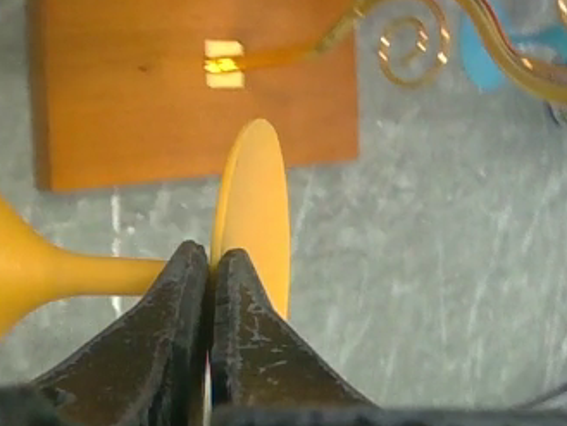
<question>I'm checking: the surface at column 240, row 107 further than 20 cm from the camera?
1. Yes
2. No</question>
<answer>1. Yes</answer>
